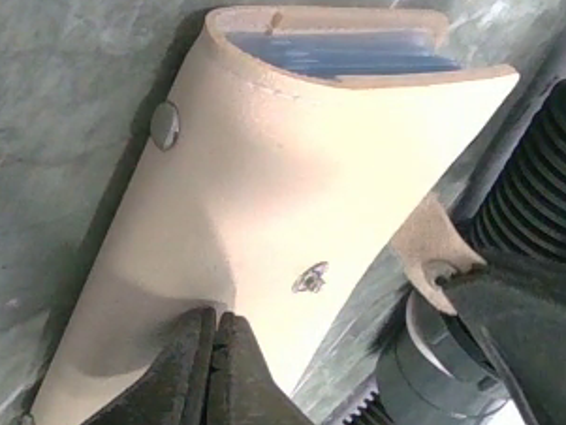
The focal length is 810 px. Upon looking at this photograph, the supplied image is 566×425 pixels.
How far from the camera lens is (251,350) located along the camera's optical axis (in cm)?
11.9

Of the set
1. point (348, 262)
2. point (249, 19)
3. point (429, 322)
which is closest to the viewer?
point (249, 19)

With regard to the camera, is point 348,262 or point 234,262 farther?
point 348,262

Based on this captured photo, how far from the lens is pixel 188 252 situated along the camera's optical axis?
12.8 centimetres

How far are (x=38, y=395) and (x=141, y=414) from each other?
0.230 ft

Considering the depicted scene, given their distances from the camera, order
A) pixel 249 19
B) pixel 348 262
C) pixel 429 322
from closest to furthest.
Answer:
pixel 249 19 < pixel 348 262 < pixel 429 322

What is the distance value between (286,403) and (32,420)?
7.9 cm

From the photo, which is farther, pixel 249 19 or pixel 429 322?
pixel 429 322

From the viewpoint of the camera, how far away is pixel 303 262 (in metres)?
0.150

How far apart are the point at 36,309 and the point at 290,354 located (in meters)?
0.068

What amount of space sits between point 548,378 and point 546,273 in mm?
28

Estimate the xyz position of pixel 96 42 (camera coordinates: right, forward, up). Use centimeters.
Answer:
(-2.4, 10.3, 2.2)

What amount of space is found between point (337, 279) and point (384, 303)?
14.7 cm

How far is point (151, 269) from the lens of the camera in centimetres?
13.0

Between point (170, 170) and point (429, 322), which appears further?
point (429, 322)

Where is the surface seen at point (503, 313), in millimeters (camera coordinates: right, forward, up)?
(54, 200, -25)

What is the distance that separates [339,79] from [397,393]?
9.34 inches

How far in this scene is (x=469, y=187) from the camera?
0.278m

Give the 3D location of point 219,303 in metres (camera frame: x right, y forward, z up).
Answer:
(-0.011, 0.141, -0.016)

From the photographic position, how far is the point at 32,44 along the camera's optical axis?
9.5 centimetres

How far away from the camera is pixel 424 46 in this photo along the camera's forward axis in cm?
15.2

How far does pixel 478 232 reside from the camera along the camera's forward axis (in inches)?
10.85

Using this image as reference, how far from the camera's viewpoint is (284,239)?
0.451ft
